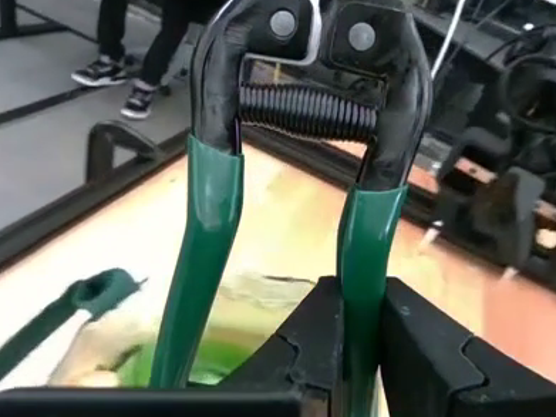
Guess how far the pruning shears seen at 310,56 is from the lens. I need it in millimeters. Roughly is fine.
Roughly 97 mm from the viewpoint.
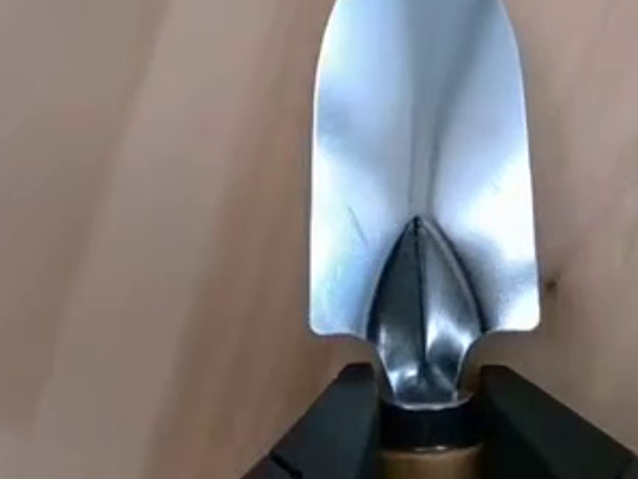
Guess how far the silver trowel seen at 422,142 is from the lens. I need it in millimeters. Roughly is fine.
Roughly 101 mm from the viewpoint.
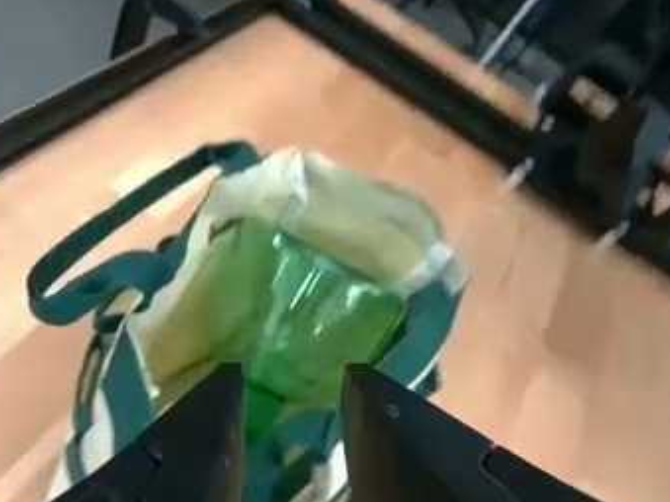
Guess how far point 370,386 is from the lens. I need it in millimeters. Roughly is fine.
Roughly 97 mm from the viewpoint.
